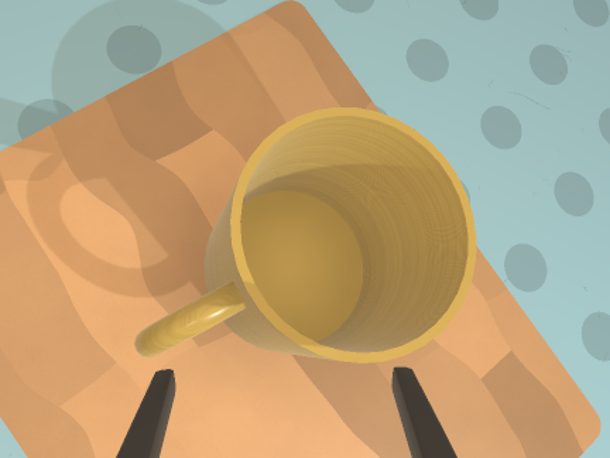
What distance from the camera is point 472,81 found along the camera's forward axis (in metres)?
0.295

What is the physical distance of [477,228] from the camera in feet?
0.905

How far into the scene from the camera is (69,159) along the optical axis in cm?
22.1

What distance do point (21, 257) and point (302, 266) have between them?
0.416 ft

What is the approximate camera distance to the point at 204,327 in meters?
0.148

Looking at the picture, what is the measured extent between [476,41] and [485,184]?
0.087 m

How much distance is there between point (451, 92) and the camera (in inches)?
11.40

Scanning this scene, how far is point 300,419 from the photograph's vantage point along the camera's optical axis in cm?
22.7

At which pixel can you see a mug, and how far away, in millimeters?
(335,245), 245 millimeters

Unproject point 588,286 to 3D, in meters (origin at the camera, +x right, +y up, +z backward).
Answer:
(0.156, -0.032, -0.288)

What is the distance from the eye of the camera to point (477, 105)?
0.961 feet

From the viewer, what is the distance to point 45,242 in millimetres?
211

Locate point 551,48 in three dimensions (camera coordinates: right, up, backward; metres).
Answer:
(0.148, 0.109, -0.317)
